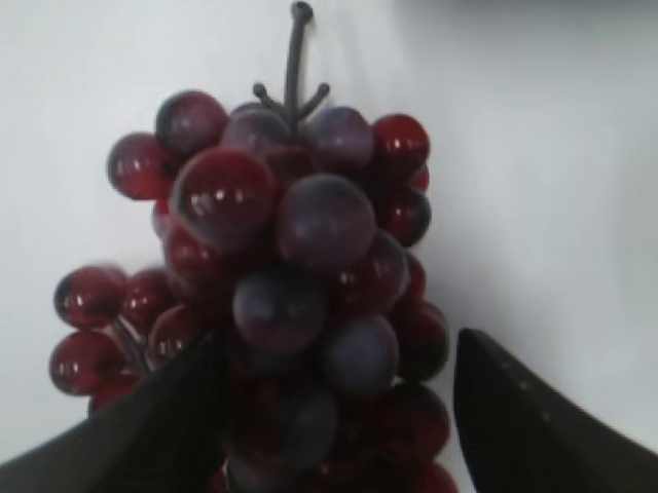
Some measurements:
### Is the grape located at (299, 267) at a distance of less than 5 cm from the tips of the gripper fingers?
yes

